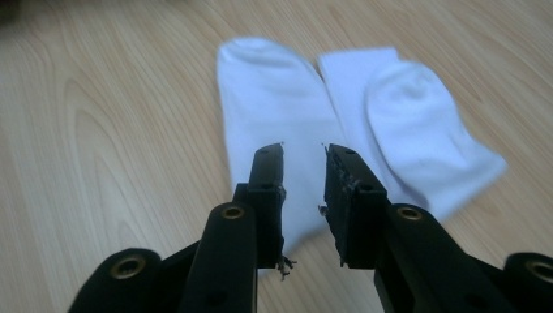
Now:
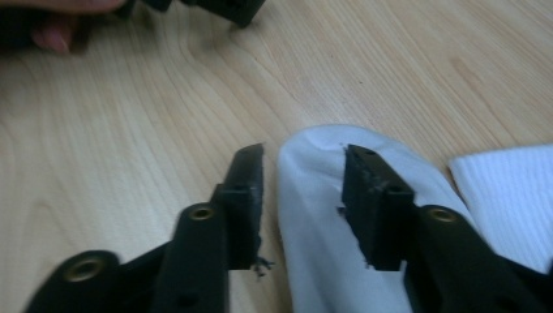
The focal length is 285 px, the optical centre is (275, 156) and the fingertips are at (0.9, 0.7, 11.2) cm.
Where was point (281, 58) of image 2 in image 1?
[222, 2]
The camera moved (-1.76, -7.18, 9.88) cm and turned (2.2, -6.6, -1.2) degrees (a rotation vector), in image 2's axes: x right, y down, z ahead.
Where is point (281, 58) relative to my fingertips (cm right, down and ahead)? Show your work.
Same point in image 1: (222, 2)
Lens distortion: small
Without the rotation = (222, 2) rotated by (-2.2, 6.6, 1.2) degrees = (259, 17)
Shift in y = 17 − 58 = -41 px
Pixels from centre = 17 − 156 = -139 px
Depth = (focal length × move down − pixels from centre × move ahead) / shift = (285 × (-7.18) − (-139) × 9.88) / (-41) = (-2046.3 − (-1373.32)) / (-41) = -672.98 / (-41) = 16.4 cm
Right of the camera = (x − centre x) × depth / focal length = (281 − 275) × 16.4 / 285 = 0.3 cm
Down from the camera = (y − centre y) × depth / focal length = (58 − 156) × 16.4 / 285 = -5.6 cm
Offset = (right, down, depth) − fingertips = (0.3, -5.6, 16.4) − (0.9, 0.7, 11.2) = (-0.6, -6.3, 5.2) cm
Between the fingers? no
